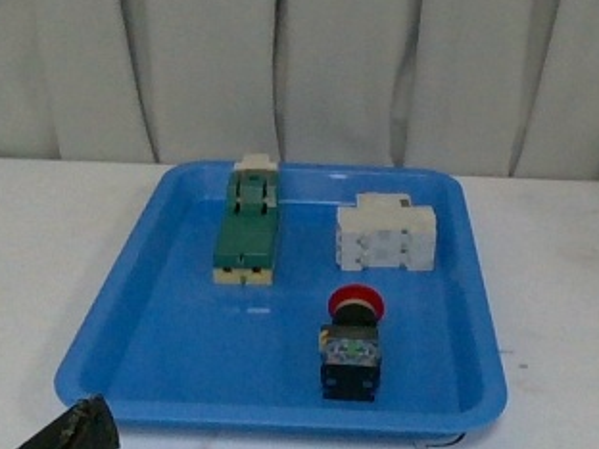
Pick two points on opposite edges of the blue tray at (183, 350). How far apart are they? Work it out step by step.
Real size ≈ 26.0 cm
Edge pixels: (100, 289), (486, 307)
Apparent size = √((486 - 100)² + (307 - 289)²) = 386 px
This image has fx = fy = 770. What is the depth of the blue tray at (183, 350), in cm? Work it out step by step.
Depth = focal length × real size / apparent size = 770 × 26.0 / 386 = 51.9 cm
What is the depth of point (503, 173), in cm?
74.8
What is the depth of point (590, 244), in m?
0.651
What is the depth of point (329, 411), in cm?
42.7
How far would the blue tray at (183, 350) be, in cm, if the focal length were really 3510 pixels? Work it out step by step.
Depth = focal length × real size / apparent size = 3510 × 26.0 / 386 = 236.4 cm
